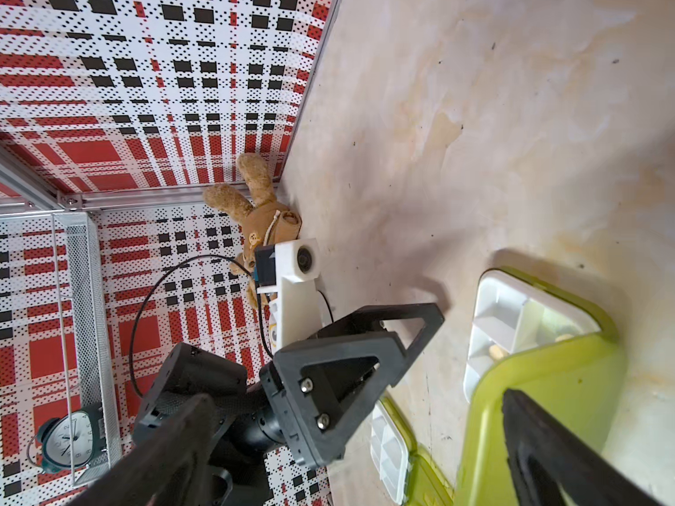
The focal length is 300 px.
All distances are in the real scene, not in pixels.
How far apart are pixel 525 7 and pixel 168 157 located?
2.165 feet

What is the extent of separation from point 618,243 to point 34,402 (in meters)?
0.895

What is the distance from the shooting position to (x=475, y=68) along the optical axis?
0.580ft

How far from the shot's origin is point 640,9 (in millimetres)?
105

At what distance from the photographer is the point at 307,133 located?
0.489 m

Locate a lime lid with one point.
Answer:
[548,379]

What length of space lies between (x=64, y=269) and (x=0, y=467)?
0.340m

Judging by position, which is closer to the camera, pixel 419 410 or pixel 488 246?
pixel 488 246

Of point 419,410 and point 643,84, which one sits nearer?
point 643,84

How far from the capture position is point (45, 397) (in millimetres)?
616

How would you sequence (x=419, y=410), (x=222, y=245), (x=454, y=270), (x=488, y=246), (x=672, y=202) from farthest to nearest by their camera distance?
(x=222, y=245), (x=419, y=410), (x=454, y=270), (x=488, y=246), (x=672, y=202)

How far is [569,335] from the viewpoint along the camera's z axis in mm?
142

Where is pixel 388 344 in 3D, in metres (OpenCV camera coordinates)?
(0.030, 0.051, 0.176)

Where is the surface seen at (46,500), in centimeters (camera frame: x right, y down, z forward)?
(-53.3, 42.4, 58.7)

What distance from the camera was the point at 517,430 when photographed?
3.49 inches

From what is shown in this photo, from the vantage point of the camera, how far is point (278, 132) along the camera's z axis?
0.638m

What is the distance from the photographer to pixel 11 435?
0.591 m

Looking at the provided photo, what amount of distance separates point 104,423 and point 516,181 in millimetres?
750
